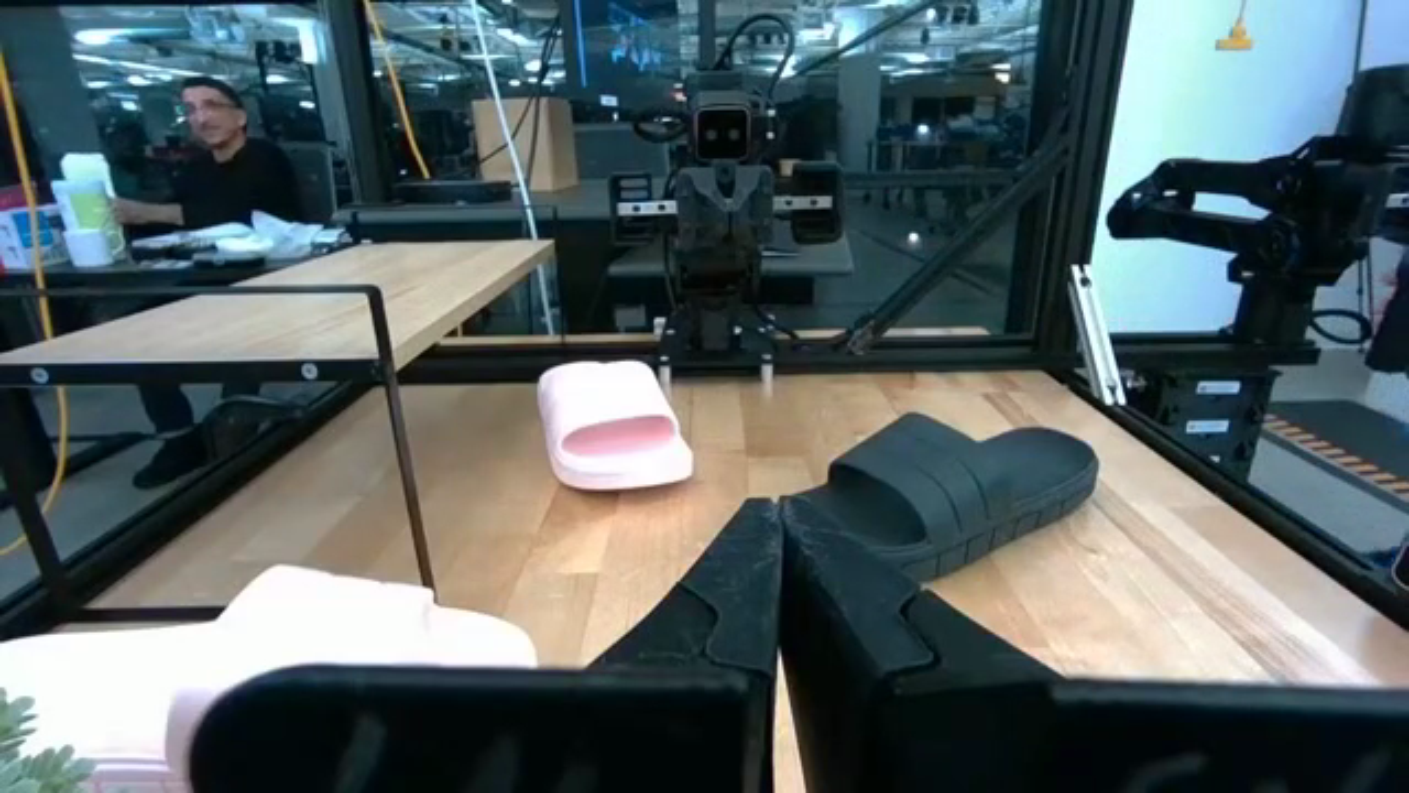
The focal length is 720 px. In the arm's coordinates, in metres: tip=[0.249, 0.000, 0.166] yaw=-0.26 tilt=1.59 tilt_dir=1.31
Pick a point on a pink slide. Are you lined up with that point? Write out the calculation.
Pink slide: at (615, 424)
Where the gripper would land if lowered straight down: below the picture
Gap right in the picture ~ -0.084 m
Gap up in the picture ~ 0.400 m
Picture right, in the arm's axes = (cos(yaw), sin(yaw)) = (cos(-0.26), sin(-0.26)) = (0.966, -0.257)
Picture up, in the arm's axes = (-sin(yaw), cos(yaw)) = (0.257, 0.966)
Move = gap right * picture right + gap up * picture up = -0.084 * (0.966, -0.257) + 0.400 * (0.257, 0.966) = (0.022, 0.408) m
New position = tip + move = (0.249, 0.000) + (0.022, 0.408) = (0.271, 0.408) m
Distance to move = sqrt(0.022**2 + 0.408**2) = 0.409 m
Lined up (within 0.02 m)? 0.409 >= 0.02, so no
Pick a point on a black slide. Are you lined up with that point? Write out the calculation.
Black slide: at (958, 490)
Where the gripper would land if lowered straight down: below the picture
Gap right in the picture ~ 0.130 m
Gap up in the picture ~ 0.274 m
Picture right, in the arm's axes = (cos(yaw), sin(yaw)) = (cos(-0.26), sin(-0.26)) = (0.966, -0.257)
Picture up, in the arm's axes = (-sin(yaw), cos(yaw)) = (0.257, 0.966)
Move = gap right * picture right + gap up * picture up = 0.130 * (0.966, -0.257) + 0.274 * (0.257, 0.966) = (0.196, 0.231) m
New position = tip + move = (0.249, 0.000) + (0.196, 0.231) = (0.445, 0.231) m
Distance to move = sqrt(0.196**2 + 0.231**2) = 0.303 m
Lined up (within 0.02 m)? 0.303 >= 0.02, so no
